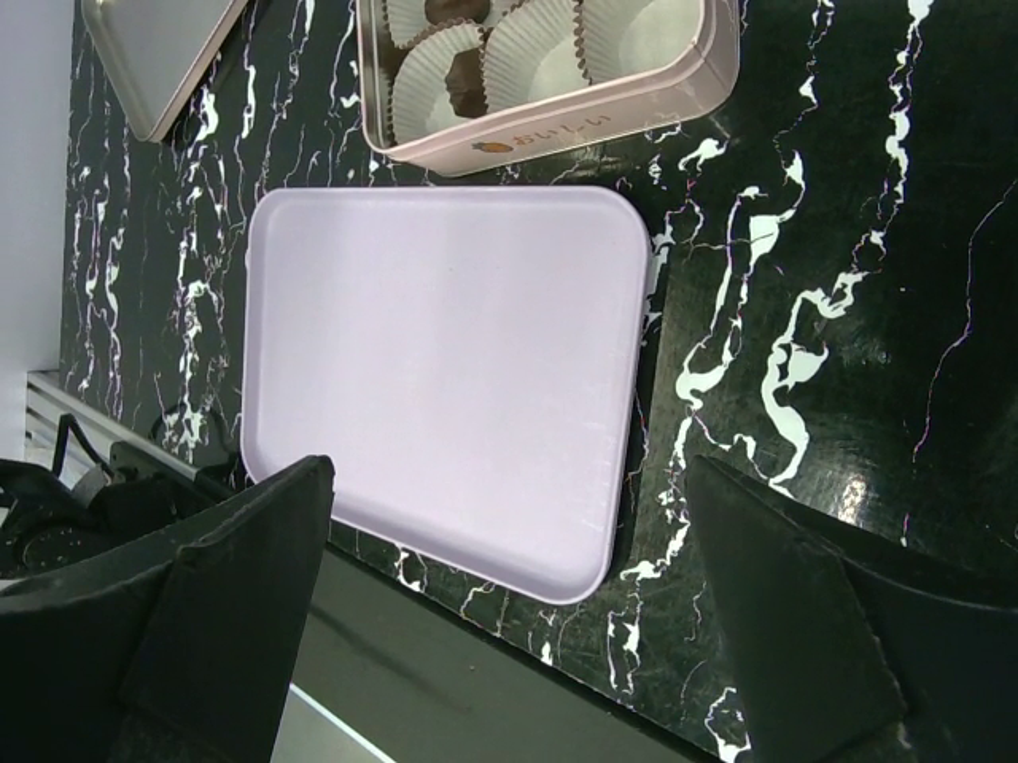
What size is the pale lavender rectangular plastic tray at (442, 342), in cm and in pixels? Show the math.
Physical size: about 22.4 cm
Edges: (436, 558), (451, 188)
Size in pixels = sqrt((451 - 436)^2 + (558 - 188)^2) = 370 px
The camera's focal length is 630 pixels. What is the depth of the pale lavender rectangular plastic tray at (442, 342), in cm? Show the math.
Depth = focal length * physical size / size in pixels = 630 * 22.4 / 370 = 38.1 cm
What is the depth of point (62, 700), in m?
0.06
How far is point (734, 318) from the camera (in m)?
0.29
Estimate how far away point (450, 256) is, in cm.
37.2
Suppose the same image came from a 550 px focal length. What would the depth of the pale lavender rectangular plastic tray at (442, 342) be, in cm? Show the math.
Depth = focal length * physical size / size in pixels = 550 * 22.4 / 370 = 33.3 cm
